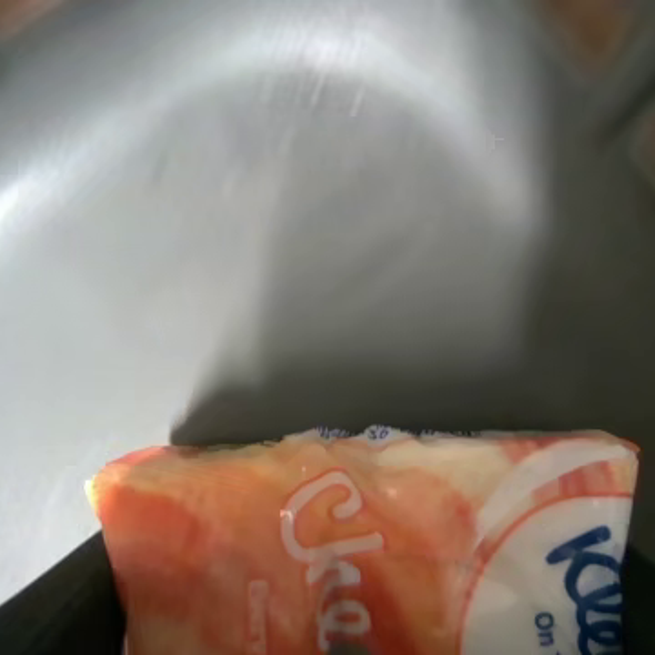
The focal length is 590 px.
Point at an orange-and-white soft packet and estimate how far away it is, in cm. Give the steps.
Location: (390, 543)
Edge pixels: (106, 541), (624, 541)
Size in pixels = 624 - 106 = 518 px
Real size ≈ 5.7 cm
Distance from the camera = focal length × real size / size in pixels = 590 × 5.7 / 518 = 6.5 cm
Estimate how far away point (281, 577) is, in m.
0.063
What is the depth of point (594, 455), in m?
0.064
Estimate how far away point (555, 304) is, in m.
0.096
